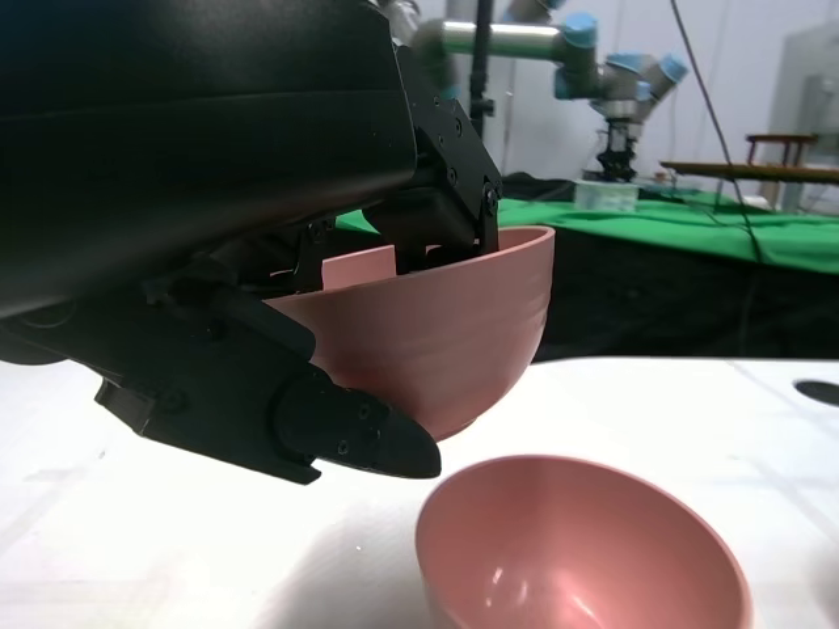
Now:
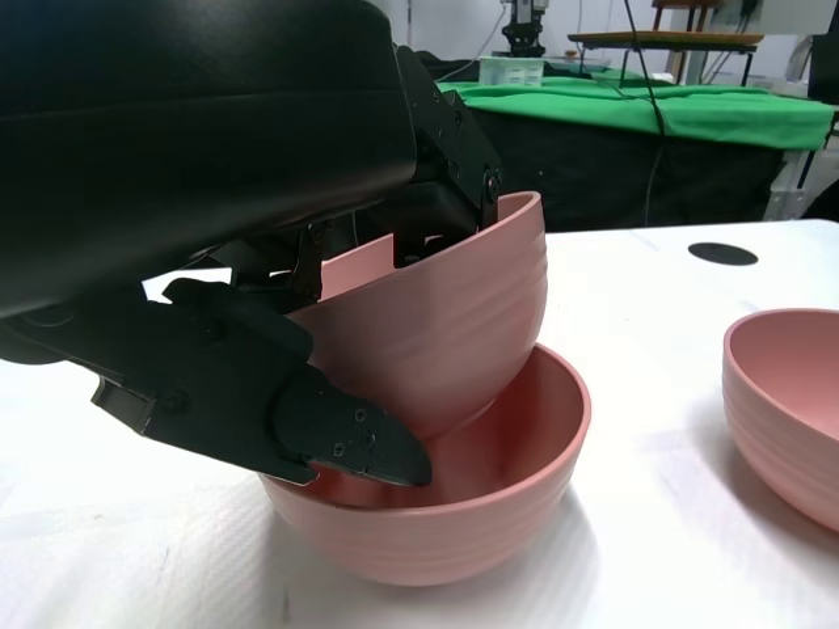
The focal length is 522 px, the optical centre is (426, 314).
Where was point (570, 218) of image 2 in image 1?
[659, 337]
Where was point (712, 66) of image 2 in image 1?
[809, 197]
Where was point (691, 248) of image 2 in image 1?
[795, 384]
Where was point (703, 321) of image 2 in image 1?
[814, 466]
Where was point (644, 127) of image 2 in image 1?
[740, 255]
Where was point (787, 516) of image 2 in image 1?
out of view
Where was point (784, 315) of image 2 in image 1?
out of view
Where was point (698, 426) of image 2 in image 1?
[820, 583]
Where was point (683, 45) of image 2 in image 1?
[779, 177]
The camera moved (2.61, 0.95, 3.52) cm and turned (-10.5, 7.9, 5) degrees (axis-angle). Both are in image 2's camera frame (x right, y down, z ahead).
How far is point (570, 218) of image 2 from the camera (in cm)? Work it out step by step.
Match in image 1: (659, 337)
Lens distortion: small
Corrected for the turn = (659, 337) rotated by (10.5, -7.9, -5) degrees = (576, 225)
Disparity in y = 225 - 218 = 7 px, too small to triangulate
Estimated depth ≈ 88.8 cm
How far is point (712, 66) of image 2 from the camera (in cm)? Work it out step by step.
Match in image 1: (809, 197)
Lens distortion: small
Corrected for the turn = (809, 197) rotated by (10.5, -7.9, -5) degrees = (712, 76)
Disparity in y = 76 - 66 = 10 px
Pixels from centre = 76 - 314 = -238 px
Depth = (focal length · move down - pixels from centre · move ahead) / disparity = (522 · 0.95 - (-238) · 3.52) / 10 = (495.9 - (-837.76)) / 10 = 1333.66 / 10 = 133.4 cm
